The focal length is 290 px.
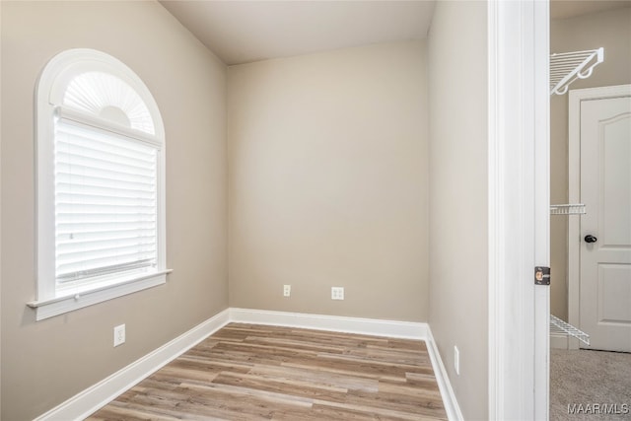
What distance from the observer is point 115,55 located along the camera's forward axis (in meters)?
1.91

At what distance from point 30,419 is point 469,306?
2.25 meters

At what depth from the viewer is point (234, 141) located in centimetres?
318

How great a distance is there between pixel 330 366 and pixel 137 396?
132 centimetres

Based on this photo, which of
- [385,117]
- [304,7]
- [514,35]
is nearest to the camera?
[514,35]

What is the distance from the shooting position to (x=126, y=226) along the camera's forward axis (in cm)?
202

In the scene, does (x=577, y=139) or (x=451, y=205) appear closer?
(x=451, y=205)

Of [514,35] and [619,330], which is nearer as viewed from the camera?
[514,35]

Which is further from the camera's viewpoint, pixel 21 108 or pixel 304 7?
pixel 304 7

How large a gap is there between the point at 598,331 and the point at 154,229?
12.0ft

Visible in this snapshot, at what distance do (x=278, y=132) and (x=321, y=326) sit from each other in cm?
206

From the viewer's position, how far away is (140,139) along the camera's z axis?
207 cm

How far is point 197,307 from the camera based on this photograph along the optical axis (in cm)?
271

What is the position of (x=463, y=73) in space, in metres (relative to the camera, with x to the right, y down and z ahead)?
(0.76, -0.70, 1.48)

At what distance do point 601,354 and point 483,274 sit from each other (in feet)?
7.04

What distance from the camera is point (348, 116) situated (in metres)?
2.87

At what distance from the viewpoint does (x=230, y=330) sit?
2.94 metres

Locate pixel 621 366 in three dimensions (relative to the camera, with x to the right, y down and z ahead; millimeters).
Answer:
(2260, 1150, 2139)

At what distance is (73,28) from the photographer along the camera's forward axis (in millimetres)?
1664

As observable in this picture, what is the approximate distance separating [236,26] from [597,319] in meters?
3.92

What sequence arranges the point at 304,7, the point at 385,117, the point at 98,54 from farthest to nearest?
the point at 385,117 → the point at 304,7 → the point at 98,54

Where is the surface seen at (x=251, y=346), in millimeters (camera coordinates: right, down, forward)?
(-569, 1217, 2592)

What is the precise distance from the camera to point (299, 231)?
300 cm
